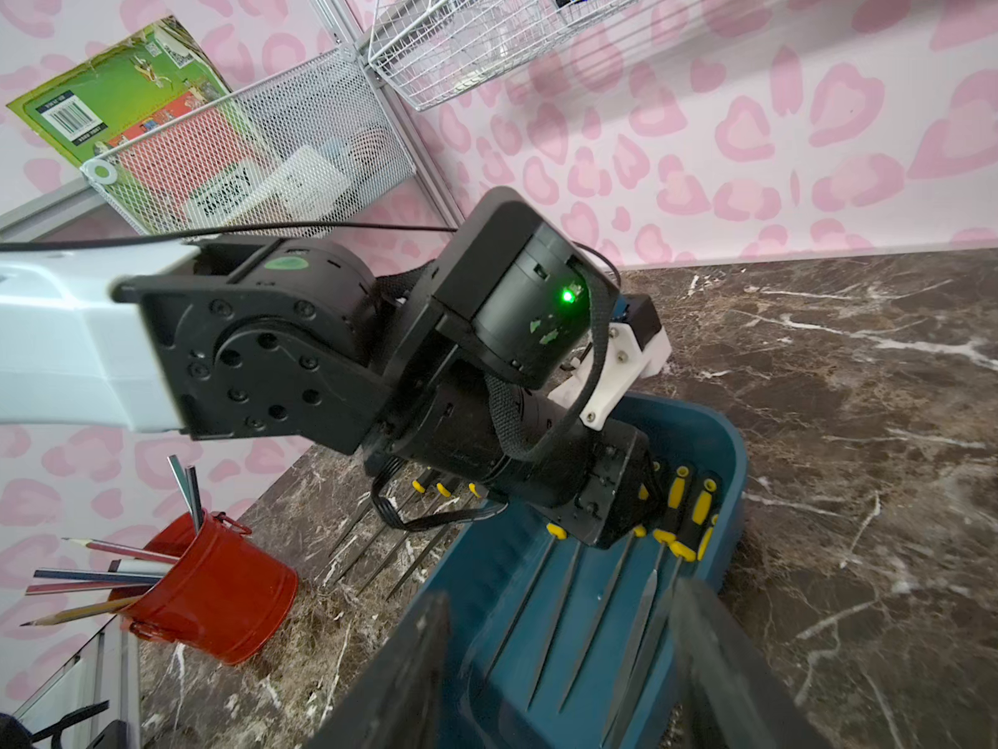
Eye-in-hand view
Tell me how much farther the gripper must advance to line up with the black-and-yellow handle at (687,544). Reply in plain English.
The black-and-yellow handle at (687,544) is 142 mm ahead.
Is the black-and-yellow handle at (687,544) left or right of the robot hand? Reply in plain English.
Looks like right.
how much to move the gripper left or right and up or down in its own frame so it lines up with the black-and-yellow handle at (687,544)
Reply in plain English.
Move 87 mm right and 131 mm down.
